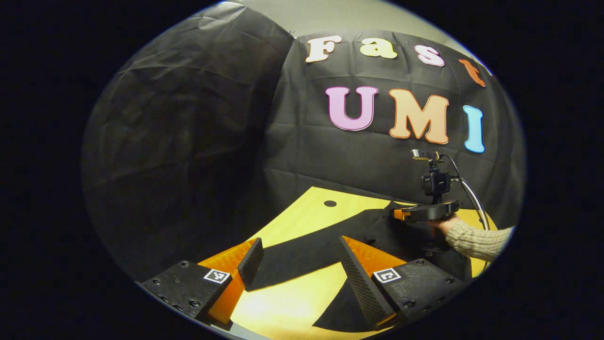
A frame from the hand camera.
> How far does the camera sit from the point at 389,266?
0.071 m.
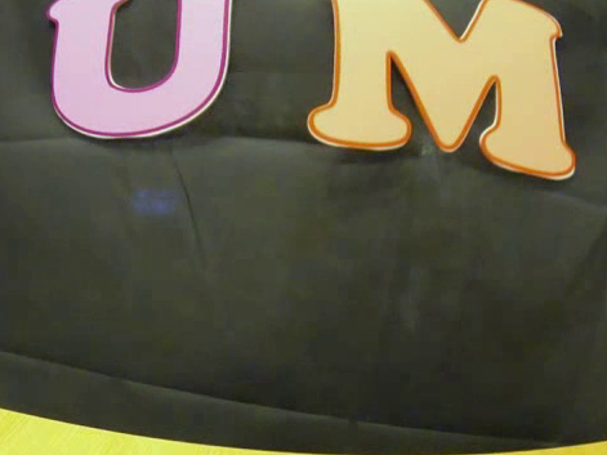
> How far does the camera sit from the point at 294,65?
0.435 m.
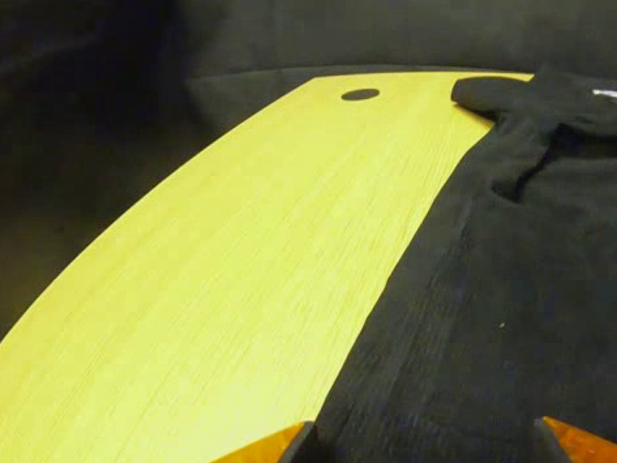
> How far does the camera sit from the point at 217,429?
0.162 m.
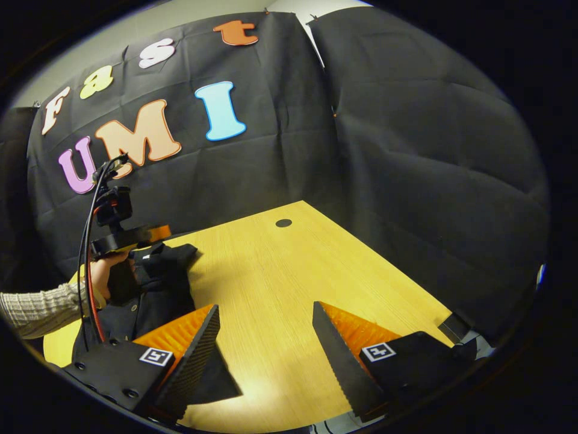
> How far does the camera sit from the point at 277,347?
0.237 m.
